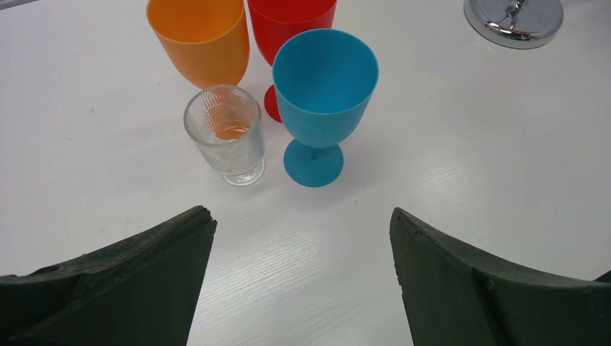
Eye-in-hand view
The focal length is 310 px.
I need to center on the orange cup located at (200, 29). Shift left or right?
Left
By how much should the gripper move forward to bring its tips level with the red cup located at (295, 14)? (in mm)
228 millimeters
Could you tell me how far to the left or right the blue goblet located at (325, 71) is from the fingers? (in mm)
Right by 17 millimeters
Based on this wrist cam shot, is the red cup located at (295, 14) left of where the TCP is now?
Yes
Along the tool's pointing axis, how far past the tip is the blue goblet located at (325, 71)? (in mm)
175 millimeters
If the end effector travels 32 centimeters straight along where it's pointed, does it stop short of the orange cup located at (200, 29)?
No
